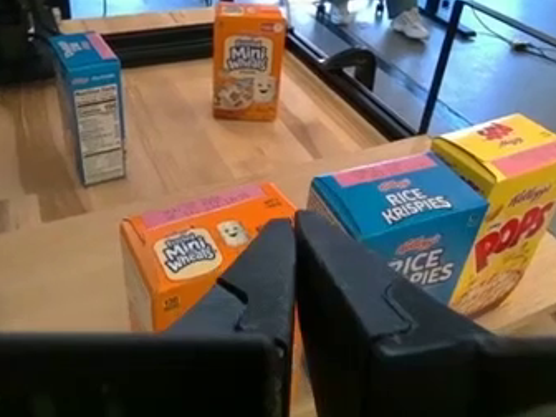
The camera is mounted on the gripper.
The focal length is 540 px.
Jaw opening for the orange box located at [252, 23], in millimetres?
I'd estimate 72 mm.

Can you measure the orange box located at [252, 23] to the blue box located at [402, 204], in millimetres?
I'd say 350 mm.

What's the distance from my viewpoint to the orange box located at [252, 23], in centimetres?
The depth is 55 cm.

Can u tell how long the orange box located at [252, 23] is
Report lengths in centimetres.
It measures roughly 12 cm.

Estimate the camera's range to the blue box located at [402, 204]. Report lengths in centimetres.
About 24 cm from the camera.

